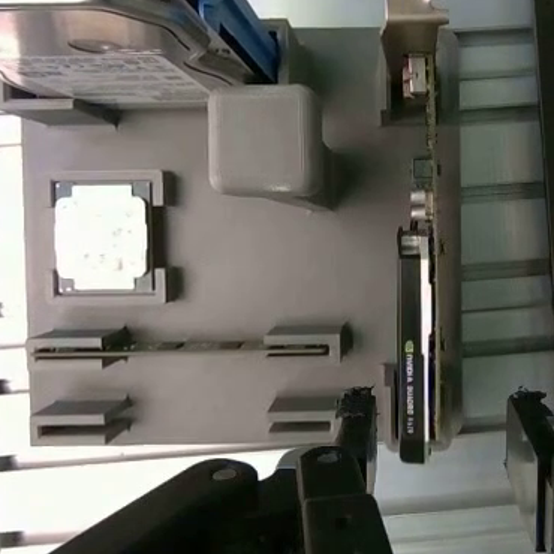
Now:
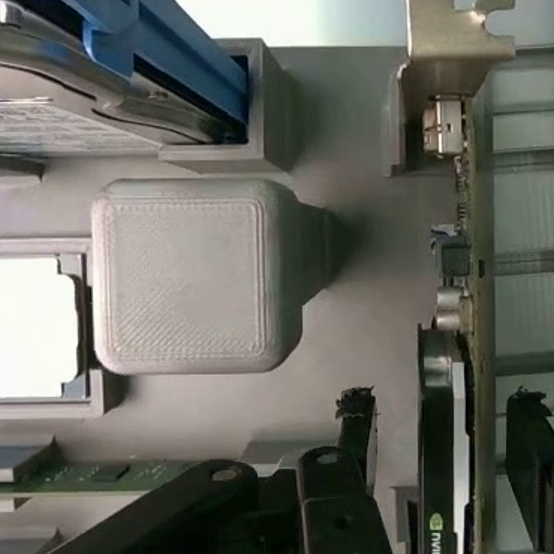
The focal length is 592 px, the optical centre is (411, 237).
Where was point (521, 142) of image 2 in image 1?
[482, 102]
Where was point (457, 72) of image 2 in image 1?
[421, 36]
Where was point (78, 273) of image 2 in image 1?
[146, 196]
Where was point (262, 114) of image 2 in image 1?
[287, 74]
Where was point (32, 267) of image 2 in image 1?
[112, 191]
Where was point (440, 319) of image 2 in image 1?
[414, 213]
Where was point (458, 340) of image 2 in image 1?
[426, 226]
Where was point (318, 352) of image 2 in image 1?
[326, 261]
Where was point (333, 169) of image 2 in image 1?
[337, 121]
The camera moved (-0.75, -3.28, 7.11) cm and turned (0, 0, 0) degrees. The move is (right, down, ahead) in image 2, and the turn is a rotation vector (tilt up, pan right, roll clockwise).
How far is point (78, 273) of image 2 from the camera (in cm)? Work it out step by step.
Match in image 1: (146, 196)
Lens distortion: small
Without the rotation = (146, 196) rotated by (0, 0, 0) degrees = (146, 196)
Parallax in y = 196 − 273 = -77 px
Pixels from centre = 196 − 237 = -41 px
Depth = (focal length × move down − pixels from centre × move ahead) ÷ parallax = (592 × (-3.28) − (-41) × 7.11) ÷ (-77) = (-1941.76 − (-291.51)) ÷ (-77) = -1650.25 ÷ (-77) = 21.4 cm
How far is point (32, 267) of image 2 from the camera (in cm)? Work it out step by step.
Match in image 1: (112, 191)
Lens distortion: small
Without the rotation = (112, 191) rotated by (0, 0, 0) degrees = (112, 191)
Parallax in x = 112 − 32 = 80 px
Pixels from centre = 112 − 411 = -299 px
Depth = (focal length × move right − pixels from centre × move ahead) ÷ parallax = (592 × (-0.75) − (-299) × 7.11) ÷ 80 = (-444 − (-2125.89)) ÷ 80 = 1681.89 ÷ 80 = 21.0 cm
